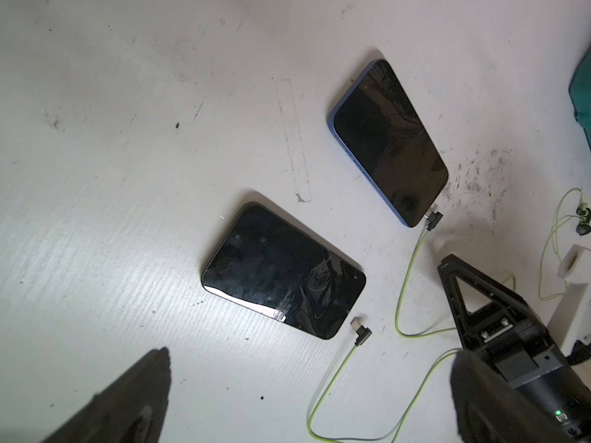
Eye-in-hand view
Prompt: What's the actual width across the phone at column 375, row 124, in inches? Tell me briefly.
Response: Measured across, the phone at column 375, row 124 comes to 2.9 in.

